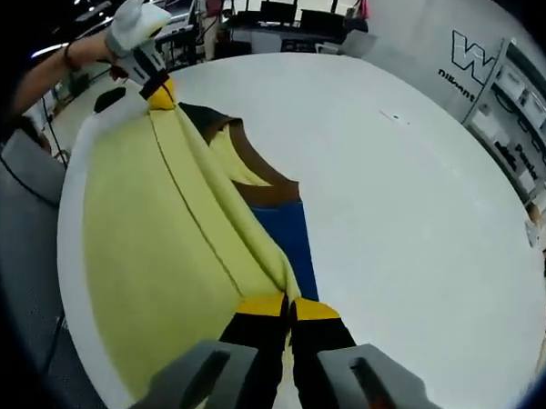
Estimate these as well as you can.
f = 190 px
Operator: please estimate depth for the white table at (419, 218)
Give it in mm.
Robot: It's about 164 mm away.
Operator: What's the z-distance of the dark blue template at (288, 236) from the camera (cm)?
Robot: Around 14.1 cm.
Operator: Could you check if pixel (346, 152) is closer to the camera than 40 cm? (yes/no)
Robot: Yes
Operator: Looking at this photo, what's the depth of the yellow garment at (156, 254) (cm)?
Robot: Approximately 12.3 cm.
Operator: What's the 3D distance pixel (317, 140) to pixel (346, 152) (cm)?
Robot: Roughly 3.7 cm.
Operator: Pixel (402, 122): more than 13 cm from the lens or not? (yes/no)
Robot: Yes
